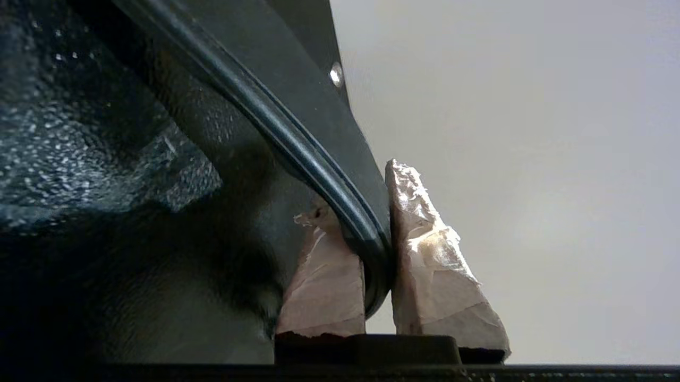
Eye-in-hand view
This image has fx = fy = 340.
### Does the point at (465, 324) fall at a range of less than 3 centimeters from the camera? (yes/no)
no

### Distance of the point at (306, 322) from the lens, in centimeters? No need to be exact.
It's roughly 7 centimeters from the lens.

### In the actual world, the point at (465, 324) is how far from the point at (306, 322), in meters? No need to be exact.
About 0.03 meters, straight-line.

